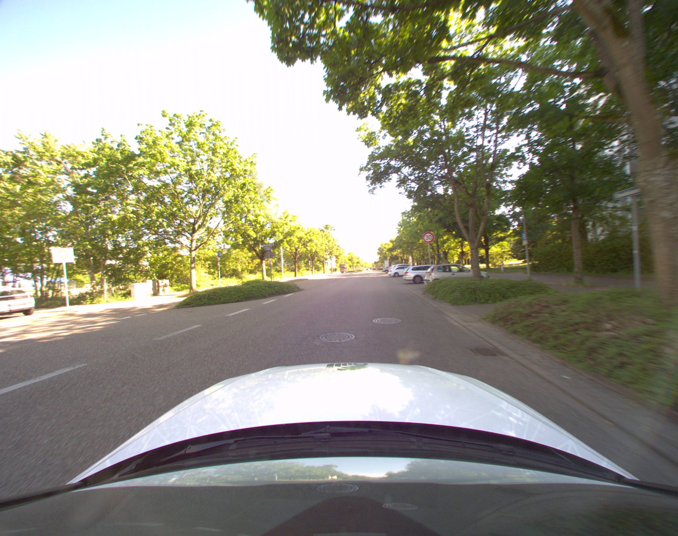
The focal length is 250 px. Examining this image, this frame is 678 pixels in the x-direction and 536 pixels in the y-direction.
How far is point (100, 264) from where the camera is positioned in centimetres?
1663

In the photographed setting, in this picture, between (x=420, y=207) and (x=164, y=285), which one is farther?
(x=164, y=285)

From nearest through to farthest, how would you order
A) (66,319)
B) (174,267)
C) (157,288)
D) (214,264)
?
1. (66,319)
2. (157,288)
3. (174,267)
4. (214,264)

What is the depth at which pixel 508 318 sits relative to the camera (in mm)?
5536

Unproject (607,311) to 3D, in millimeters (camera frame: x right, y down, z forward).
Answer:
(4203, 708, 4038)

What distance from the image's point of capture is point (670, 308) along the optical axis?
3.74 metres

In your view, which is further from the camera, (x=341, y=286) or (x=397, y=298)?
(x=341, y=286)

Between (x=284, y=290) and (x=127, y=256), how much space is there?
403 inches

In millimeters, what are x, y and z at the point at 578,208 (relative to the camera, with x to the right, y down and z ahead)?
(12173, -2981, 13160)

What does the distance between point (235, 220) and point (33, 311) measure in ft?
40.4

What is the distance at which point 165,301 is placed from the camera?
14.5 meters

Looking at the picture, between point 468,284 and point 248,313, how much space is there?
27.6 feet

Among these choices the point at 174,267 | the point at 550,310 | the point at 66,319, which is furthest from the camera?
the point at 174,267

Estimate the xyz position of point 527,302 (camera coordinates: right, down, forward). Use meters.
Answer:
(3.93, 0.76, 5.41)

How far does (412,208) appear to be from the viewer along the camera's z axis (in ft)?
47.7

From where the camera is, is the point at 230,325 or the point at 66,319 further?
the point at 66,319

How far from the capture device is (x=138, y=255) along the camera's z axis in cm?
1623

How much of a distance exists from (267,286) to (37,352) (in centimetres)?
1059

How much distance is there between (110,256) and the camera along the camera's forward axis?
1560 cm

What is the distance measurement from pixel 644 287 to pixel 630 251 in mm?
4674

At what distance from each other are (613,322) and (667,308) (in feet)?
2.40

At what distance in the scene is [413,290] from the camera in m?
14.9

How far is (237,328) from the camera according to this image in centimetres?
683
